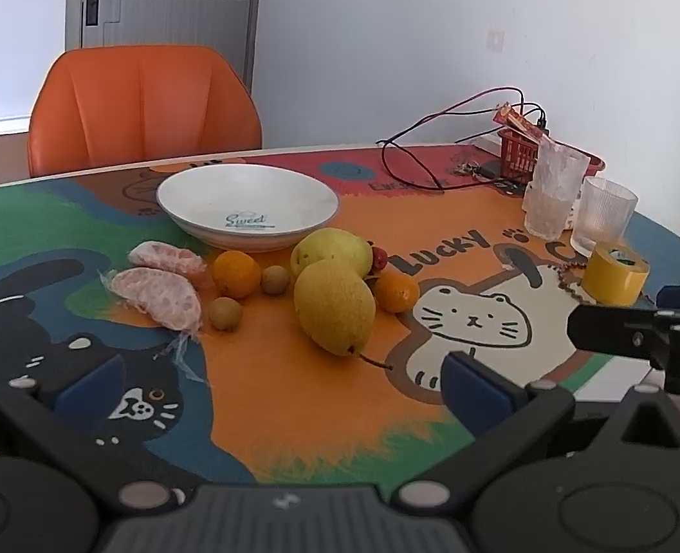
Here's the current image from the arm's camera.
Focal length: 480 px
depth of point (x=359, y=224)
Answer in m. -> approximately 0.587 m
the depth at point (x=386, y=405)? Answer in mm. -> approximately 332 mm
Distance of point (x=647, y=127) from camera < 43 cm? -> no
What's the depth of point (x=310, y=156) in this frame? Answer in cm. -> approximately 81.5 cm
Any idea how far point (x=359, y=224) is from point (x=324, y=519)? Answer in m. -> approximately 0.539 m
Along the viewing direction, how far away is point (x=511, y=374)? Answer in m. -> approximately 0.379 m
